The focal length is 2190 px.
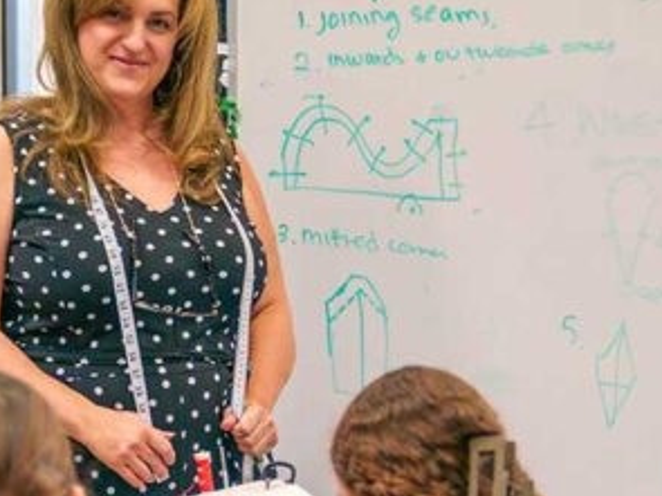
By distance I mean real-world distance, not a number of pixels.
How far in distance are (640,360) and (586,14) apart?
50cm

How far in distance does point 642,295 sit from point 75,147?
858 mm

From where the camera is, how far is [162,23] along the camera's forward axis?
289 centimetres

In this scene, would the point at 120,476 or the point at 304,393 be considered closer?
the point at 120,476

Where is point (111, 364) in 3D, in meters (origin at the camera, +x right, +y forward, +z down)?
(-0.29, 2.86, 0.15)

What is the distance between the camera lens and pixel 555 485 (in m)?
3.21

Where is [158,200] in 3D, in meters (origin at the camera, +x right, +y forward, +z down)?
(-0.23, 2.92, -0.06)

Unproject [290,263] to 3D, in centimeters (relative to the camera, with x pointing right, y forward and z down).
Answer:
(-6, 335, 2)

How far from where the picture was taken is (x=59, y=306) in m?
2.84

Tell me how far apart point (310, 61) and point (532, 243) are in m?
0.45

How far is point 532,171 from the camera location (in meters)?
3.22

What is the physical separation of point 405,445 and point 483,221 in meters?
1.20

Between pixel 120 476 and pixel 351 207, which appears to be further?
pixel 351 207

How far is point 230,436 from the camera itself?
294 cm

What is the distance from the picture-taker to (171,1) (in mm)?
2896

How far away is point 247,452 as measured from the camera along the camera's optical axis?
2947 mm

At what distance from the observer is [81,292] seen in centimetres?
283

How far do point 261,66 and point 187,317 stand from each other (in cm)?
61

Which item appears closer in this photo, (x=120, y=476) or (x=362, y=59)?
(x=120, y=476)

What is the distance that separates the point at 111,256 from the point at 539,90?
742 mm

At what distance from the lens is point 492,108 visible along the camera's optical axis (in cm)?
324
